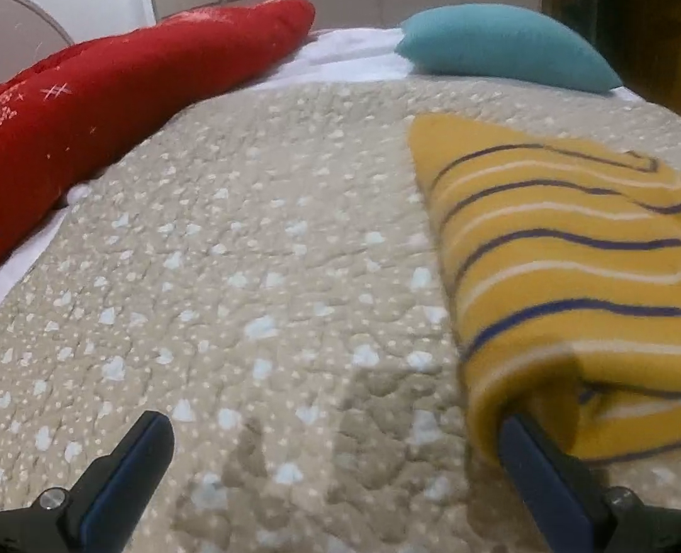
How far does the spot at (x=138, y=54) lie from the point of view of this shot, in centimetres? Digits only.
46.9
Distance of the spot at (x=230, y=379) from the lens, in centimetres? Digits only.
20.6
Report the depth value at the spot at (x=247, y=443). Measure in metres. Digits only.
0.177
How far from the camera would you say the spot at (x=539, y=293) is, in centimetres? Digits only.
14.7
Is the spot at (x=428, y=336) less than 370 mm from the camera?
yes
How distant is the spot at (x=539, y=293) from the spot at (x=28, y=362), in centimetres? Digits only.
32.8
